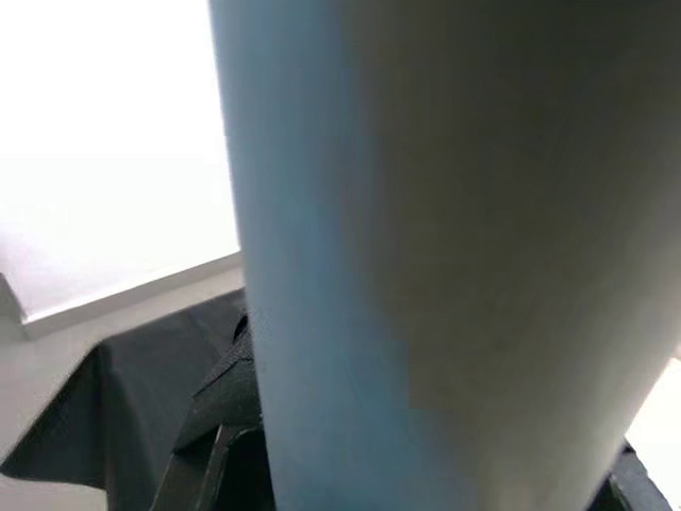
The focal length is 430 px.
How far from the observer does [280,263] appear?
0.057 metres

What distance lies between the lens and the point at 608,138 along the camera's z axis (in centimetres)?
4.7

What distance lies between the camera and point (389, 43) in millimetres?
43

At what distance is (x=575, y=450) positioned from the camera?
2.29 inches

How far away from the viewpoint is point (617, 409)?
0.057 meters

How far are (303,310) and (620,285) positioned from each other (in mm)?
37

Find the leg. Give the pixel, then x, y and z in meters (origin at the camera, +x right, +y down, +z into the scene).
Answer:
[447,257], at (0.012, 0.000, 0.048)

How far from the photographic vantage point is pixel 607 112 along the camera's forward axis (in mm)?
46

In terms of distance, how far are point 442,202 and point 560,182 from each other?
13mm

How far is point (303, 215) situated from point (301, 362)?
0.020 meters

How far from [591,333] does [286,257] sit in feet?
0.123

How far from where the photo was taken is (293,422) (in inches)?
2.48

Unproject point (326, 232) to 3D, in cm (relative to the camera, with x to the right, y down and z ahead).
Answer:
(-0.2, -0.3, 5.1)

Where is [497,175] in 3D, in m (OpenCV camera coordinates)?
(0.017, -0.009, 0.048)

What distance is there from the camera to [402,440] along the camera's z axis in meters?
0.055
